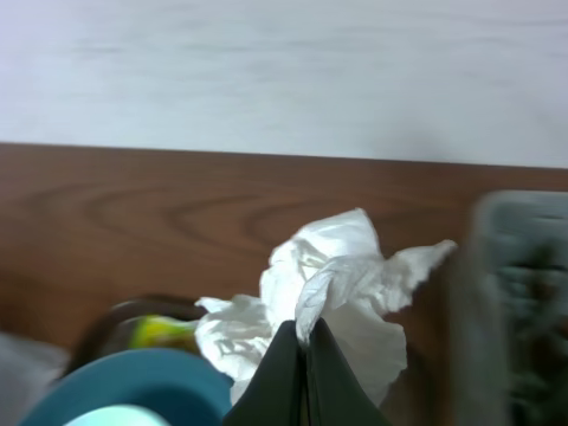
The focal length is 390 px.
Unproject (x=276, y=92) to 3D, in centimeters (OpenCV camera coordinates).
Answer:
(-0.8, -12.5, 40.0)

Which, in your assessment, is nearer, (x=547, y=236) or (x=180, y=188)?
(x=547, y=236)

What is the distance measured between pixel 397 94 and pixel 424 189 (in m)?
0.10

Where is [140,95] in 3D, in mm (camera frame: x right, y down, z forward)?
(-167, -137, 449)

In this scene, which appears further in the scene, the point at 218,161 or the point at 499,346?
the point at 218,161

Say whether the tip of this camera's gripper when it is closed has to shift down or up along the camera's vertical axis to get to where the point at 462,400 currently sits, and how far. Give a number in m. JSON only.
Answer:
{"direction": "down", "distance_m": 0.095}

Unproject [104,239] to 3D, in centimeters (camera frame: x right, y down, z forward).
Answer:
(-20.2, 3.0, 43.8)

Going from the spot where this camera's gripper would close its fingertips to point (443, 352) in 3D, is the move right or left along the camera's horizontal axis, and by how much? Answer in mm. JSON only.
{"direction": "right", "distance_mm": 124}

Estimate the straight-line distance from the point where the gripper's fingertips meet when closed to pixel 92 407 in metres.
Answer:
0.26

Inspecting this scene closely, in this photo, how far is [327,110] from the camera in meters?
0.40

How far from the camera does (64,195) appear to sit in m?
0.50

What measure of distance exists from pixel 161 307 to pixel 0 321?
17.4cm

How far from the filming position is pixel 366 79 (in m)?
0.36

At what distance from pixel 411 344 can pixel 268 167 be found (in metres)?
0.26

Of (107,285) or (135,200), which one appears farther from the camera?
(135,200)

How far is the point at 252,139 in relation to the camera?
462mm

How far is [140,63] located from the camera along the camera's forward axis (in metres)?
0.41

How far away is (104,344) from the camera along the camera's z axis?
0.35m

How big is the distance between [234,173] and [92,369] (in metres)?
0.26

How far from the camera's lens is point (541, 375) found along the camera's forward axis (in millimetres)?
264

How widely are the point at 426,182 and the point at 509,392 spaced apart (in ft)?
0.82

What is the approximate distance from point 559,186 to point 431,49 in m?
0.20

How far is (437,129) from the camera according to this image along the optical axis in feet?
1.27

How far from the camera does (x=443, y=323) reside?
31.4cm

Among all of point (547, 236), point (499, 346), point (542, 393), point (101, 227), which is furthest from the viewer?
point (101, 227)

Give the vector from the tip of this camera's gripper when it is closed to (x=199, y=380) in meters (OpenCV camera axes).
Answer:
(-0.064, 0.088, 0.187)

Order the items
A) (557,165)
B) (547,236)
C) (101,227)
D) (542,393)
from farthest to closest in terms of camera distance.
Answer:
(101,227) > (557,165) > (547,236) > (542,393)
